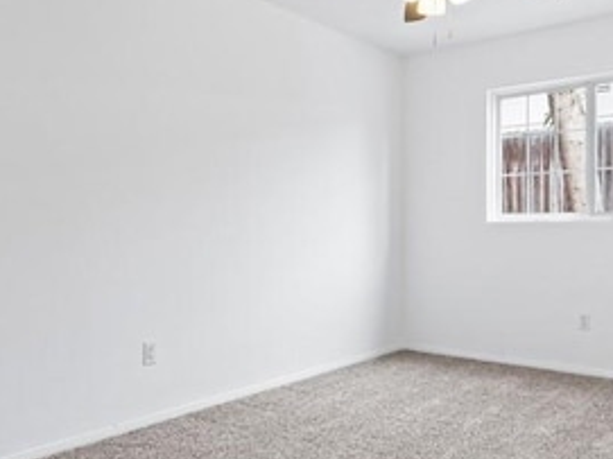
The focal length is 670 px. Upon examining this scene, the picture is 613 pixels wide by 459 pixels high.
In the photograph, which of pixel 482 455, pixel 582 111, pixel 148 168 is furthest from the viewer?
pixel 582 111

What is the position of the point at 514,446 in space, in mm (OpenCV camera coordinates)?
(944, 973, 2940)

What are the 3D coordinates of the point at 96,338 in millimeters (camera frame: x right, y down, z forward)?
(-954, 498, 3281)

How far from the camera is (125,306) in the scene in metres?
3.40

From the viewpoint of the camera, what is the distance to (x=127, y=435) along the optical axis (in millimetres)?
3337

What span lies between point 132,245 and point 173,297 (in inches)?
14.7

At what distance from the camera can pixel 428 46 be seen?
492cm

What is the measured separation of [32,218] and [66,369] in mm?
700

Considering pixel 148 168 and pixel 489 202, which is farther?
pixel 489 202

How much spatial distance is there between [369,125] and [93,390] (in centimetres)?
266

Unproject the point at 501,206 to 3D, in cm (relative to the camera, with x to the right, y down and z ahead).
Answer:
(147, -17, 484)

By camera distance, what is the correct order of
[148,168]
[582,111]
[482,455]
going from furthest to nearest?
[582,111], [148,168], [482,455]

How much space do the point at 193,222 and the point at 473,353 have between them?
2.34 meters

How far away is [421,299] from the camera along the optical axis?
16.9 feet

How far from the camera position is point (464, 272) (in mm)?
4860

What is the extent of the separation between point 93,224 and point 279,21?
70.7 inches

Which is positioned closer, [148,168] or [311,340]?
[148,168]

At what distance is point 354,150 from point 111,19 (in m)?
1.99

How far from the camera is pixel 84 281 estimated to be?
3.23 meters

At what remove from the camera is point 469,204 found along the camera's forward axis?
4838 mm

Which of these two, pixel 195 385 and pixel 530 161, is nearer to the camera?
pixel 195 385

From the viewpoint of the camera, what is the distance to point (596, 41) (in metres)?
4.15

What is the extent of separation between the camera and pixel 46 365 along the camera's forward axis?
10.2 feet
